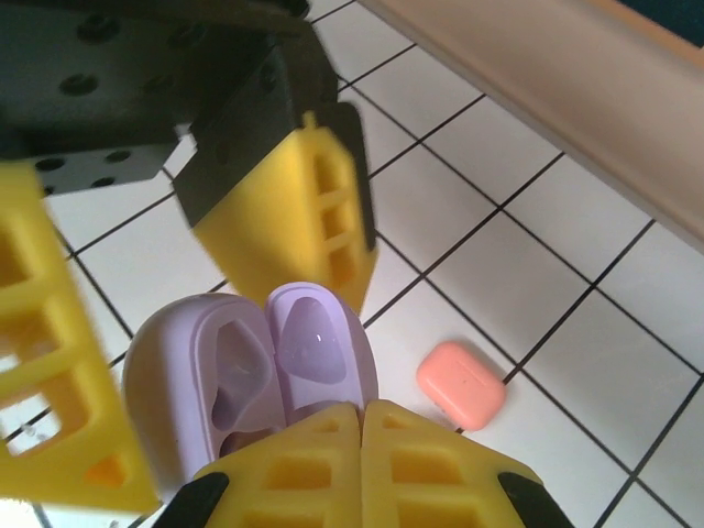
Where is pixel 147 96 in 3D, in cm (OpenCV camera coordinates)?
(-4.5, -3.8, 9.6)

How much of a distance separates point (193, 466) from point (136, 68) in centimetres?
7.7

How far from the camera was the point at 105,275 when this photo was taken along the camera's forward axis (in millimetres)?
341

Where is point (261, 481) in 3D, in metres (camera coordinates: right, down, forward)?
(-0.013, 0.031, 0.064)

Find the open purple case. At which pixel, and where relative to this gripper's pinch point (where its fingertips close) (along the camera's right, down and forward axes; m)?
(220, 374), offset (-0.027, -0.014, -0.010)

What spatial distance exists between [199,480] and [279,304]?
1.52 inches

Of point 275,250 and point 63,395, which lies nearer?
point 63,395

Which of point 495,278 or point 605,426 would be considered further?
point 495,278

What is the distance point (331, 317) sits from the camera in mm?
89

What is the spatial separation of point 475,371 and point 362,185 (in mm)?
221

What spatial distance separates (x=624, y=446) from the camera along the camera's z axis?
0.985 ft

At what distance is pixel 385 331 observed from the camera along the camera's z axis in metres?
0.330

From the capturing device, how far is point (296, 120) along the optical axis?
98mm

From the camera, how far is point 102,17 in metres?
0.069

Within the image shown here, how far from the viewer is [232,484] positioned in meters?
0.061

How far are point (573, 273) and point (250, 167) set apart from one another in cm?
32.5

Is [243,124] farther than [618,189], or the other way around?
[618,189]

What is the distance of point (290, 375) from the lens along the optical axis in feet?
0.312
